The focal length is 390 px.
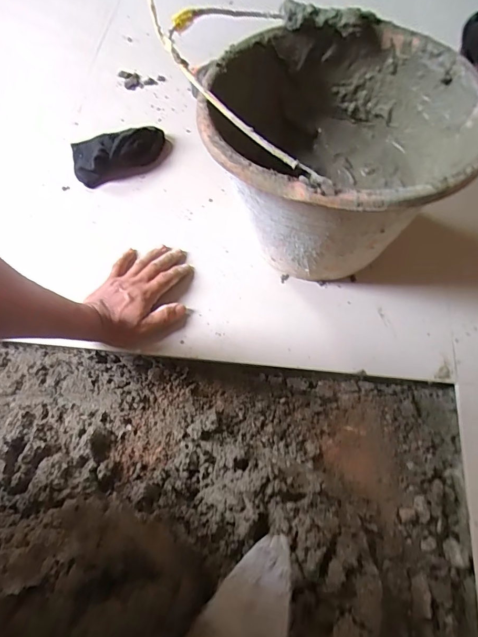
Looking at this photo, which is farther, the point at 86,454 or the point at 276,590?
the point at 86,454

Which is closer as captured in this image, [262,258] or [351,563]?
[351,563]

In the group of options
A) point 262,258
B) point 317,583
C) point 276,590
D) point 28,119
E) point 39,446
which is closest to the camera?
point 276,590

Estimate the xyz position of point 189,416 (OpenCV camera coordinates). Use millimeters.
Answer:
(-61, 122, 476)

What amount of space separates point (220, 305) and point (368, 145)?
11.21 inches

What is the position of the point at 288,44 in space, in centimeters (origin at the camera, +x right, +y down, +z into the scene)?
(5.6, -31.1, 45.2)

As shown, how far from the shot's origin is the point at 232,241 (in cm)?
55.6

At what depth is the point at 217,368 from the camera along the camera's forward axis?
1.639 ft

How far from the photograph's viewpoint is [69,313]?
1.379ft

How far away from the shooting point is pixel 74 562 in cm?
33.9

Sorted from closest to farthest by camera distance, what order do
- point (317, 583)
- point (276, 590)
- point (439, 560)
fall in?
point (276, 590), point (317, 583), point (439, 560)

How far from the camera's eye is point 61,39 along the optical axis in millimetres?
844

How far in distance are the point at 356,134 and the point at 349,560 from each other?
49.8 cm

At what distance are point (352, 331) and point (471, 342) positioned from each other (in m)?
0.14

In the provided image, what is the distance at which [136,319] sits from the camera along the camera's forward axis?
47.5 centimetres

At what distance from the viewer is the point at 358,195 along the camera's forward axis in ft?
1.07

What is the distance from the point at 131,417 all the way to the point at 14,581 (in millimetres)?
188

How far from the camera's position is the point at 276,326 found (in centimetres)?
49.5

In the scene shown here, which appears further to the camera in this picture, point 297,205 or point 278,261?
point 278,261

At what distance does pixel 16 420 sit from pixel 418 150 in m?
0.58

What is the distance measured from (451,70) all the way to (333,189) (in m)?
0.21

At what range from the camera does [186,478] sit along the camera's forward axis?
0.44 m

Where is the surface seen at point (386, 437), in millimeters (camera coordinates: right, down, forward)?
(175, 141, 449)
